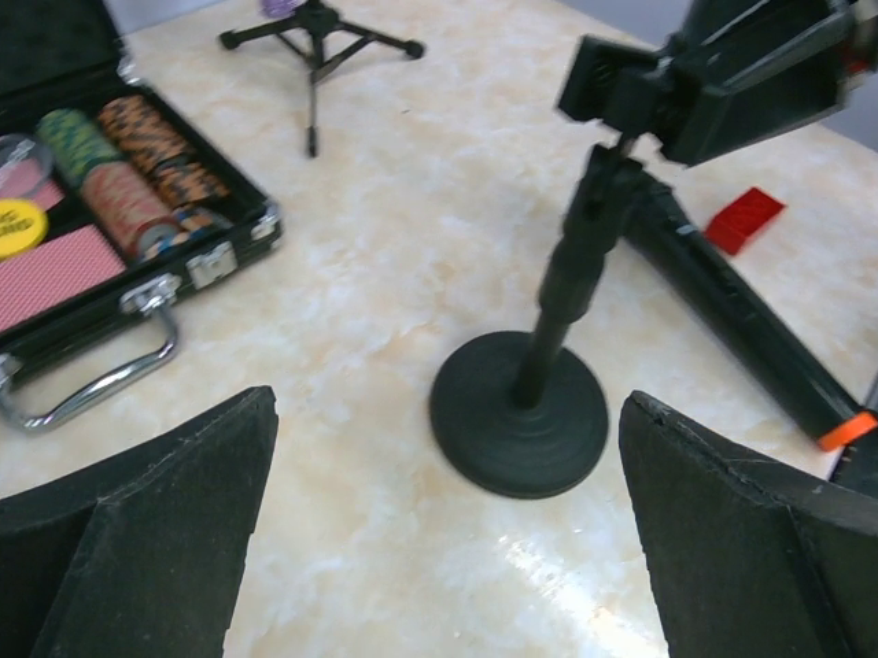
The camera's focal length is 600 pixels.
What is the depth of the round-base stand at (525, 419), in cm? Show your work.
Physical size ≈ 10.7 cm
Edge pixels: (445, 363), (593, 467)
Apparent size = √((593 - 445)² + (467 - 363)²) = 181 px
Depth = focal length · physical size / apparent size = 600 · 10.7 / 181 = 35.5 cm
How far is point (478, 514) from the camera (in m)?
0.33
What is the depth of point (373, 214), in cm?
46.1
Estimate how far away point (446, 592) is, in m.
0.30
